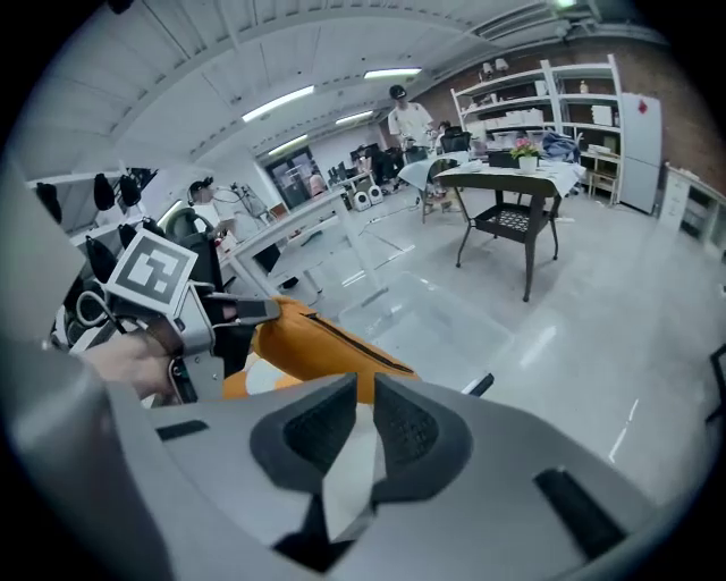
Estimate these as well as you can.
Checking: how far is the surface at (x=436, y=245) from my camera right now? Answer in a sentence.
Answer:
Seen from the camera, the surface at (x=436, y=245) lies at a depth of 1.552 m.
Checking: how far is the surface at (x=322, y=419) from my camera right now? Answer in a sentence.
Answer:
Seen from the camera, the surface at (x=322, y=419) lies at a depth of 0.071 m.
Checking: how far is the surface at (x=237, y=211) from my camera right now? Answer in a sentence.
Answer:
Seen from the camera, the surface at (x=237, y=211) lies at a depth of 1.290 m.
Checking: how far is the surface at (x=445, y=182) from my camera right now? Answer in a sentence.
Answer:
Seen from the camera, the surface at (x=445, y=182) lies at a depth of 0.830 m.
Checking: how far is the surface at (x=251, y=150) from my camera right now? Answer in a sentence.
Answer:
Seen from the camera, the surface at (x=251, y=150) lies at a depth of 3.582 m.
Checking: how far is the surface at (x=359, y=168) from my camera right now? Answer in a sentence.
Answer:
Seen from the camera, the surface at (x=359, y=168) lies at a depth of 3.874 m.
